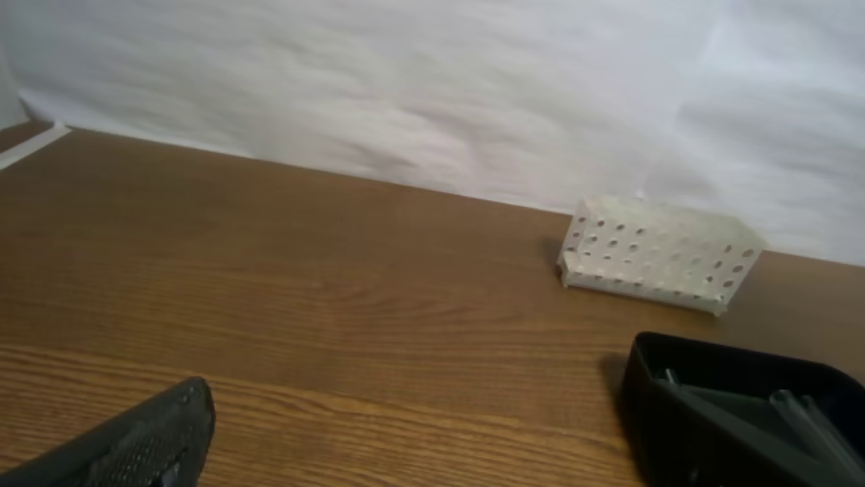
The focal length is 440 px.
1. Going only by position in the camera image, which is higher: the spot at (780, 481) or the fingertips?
the fingertips
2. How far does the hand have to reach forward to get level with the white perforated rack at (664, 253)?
35.3 cm
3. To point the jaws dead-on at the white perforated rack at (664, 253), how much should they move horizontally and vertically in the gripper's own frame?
right 23.2 cm / down 14.1 cm
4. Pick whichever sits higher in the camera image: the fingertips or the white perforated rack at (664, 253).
the white perforated rack at (664, 253)
